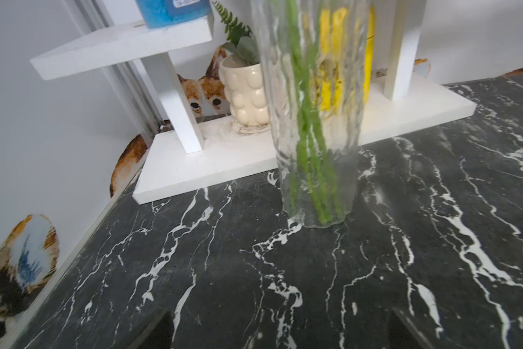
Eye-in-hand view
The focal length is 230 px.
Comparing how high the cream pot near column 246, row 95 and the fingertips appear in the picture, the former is higher.
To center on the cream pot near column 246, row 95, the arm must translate left.
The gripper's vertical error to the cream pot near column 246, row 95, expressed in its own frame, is 5.6cm up.
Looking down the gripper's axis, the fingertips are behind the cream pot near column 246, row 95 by 28.5cm.
